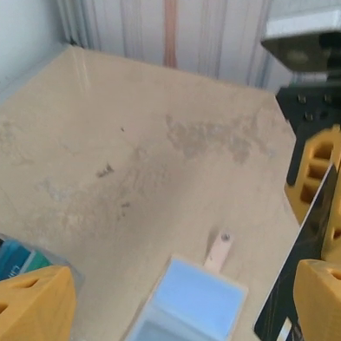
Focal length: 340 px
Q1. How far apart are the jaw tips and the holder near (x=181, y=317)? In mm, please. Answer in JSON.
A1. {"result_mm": 330}

